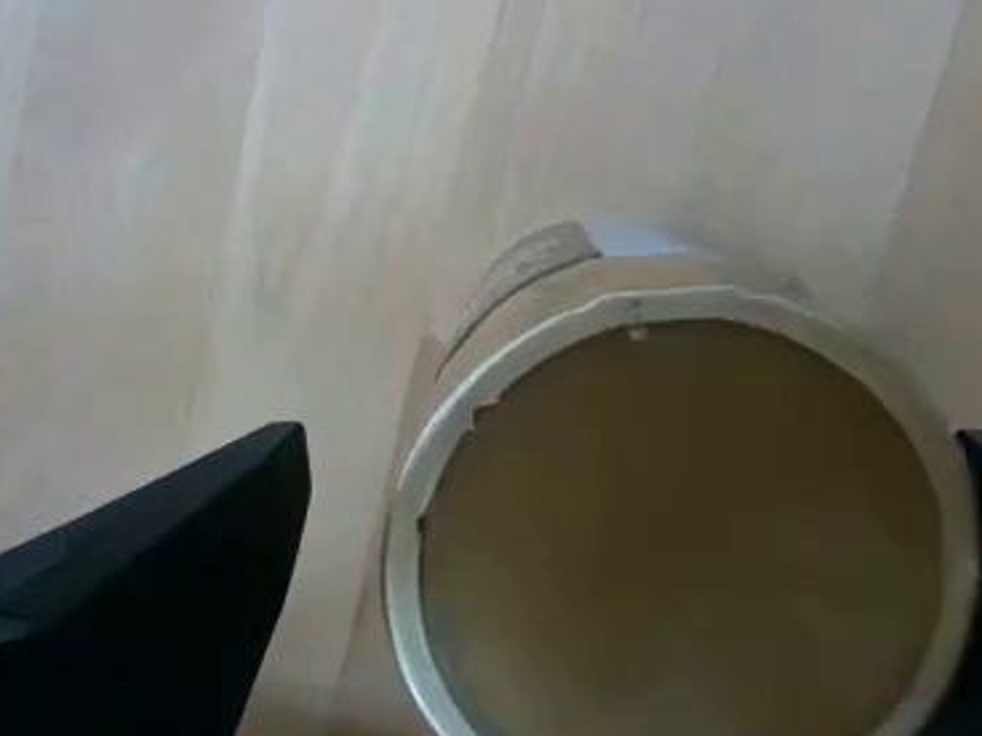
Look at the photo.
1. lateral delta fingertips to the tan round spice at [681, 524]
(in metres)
0.005 m right
